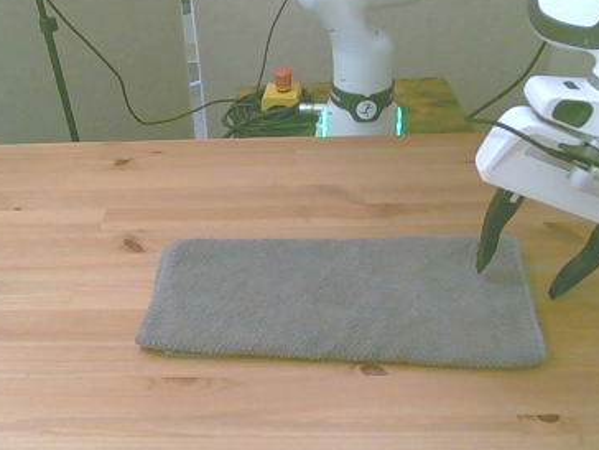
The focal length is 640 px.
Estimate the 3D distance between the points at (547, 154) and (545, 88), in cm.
6.2
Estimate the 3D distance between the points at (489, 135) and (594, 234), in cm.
14.9
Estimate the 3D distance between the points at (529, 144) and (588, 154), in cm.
5.1
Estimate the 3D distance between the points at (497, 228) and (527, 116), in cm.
12.1
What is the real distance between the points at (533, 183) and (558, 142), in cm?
4.5
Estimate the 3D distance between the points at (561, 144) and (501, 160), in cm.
5.4
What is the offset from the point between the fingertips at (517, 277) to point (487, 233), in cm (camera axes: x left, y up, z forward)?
3.9, 4.8, -2.4
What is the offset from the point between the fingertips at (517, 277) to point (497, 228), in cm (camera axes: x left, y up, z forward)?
3.3, 5.4, -3.4
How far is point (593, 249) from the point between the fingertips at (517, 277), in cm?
7.8
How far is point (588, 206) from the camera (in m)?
0.608
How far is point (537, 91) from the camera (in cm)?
57.3
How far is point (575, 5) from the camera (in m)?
0.562
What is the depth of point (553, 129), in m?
0.571
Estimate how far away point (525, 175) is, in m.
0.602
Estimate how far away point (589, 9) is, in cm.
55.3
